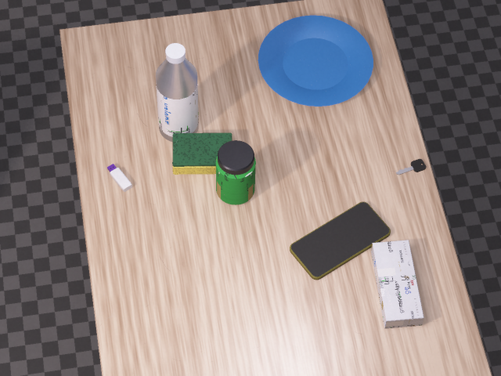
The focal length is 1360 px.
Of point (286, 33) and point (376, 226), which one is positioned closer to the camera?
point (376, 226)

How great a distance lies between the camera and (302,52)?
231.3 centimetres

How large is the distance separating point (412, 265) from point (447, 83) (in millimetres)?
1354

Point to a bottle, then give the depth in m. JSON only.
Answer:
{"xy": [177, 93], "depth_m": 2.100}

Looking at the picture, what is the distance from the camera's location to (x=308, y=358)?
200.8cm

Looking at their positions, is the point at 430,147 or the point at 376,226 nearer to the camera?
the point at 376,226

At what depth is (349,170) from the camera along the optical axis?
219.0 cm

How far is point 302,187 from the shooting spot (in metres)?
2.170

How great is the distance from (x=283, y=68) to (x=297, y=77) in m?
0.028

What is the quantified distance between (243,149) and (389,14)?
1.474 meters

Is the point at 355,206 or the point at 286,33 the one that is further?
the point at 286,33

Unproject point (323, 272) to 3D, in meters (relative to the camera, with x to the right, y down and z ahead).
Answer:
(0.112, 0.130, 2.077)

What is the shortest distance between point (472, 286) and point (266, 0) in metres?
0.942

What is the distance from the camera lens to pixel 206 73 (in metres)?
2.290

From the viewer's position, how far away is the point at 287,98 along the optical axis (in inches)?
88.49

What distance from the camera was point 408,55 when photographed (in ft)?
11.129

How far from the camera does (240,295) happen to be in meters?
2.063

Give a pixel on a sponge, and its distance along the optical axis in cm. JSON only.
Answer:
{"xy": [196, 152], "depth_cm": 216.7}

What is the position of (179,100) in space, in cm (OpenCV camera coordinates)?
(-11.0, -13.6, 211.6)
